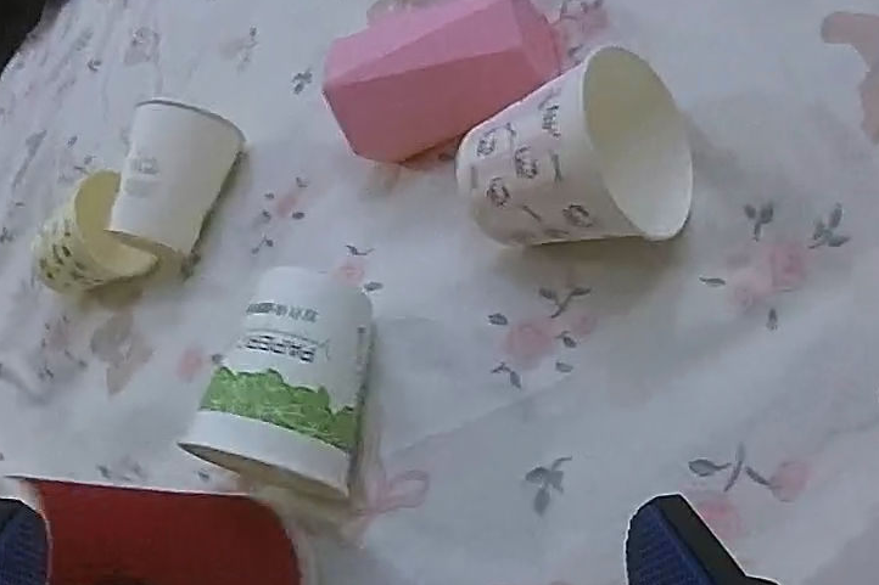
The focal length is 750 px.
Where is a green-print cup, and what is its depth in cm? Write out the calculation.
Location: (281, 401)
Edge pixels: (228, 353), (362, 405)
Apparent size = √((362 − 228)² + (405 − 353)²) = 144 px
Actual size ≈ 5.7 cm
Depth = focal length × actual size / apparent size = 750 × 5.7 / 144 = 29.7 cm
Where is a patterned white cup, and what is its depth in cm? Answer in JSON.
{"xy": [593, 155], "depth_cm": 22.9}
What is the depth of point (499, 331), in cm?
29.7
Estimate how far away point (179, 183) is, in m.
0.416
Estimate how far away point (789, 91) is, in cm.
23.7
